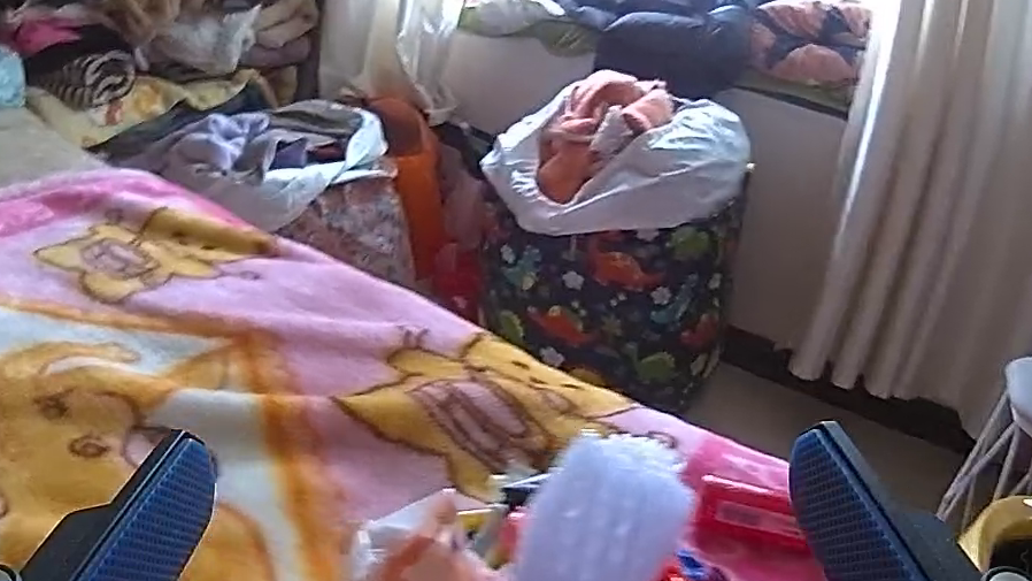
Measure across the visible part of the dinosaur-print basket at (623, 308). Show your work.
Real size ≈ 50.0 cm
Edges: (483, 261), (727, 301)
Size in pixels = √((727 - 483)² + (301 - 261)²) = 247 px
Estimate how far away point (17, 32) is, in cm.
128.4
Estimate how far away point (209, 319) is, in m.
0.521
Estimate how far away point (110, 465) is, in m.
0.343
